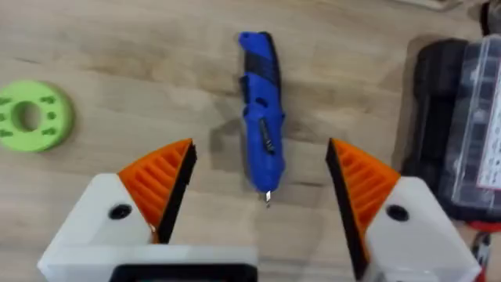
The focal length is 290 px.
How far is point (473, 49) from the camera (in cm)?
35.4
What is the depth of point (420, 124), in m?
0.40
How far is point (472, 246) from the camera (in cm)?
44.8
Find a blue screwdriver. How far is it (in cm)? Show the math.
Pixel: (262, 117)
Endpoints: (256, 32), (270, 197)
Apparent size = √((270 - 256)² + (197 - 32)²) = 166 px
Physical size ≈ 21.9 cm
Distance = focal length · physical size / apparent size = 290 · 21.9 / 166 = 38.3 cm
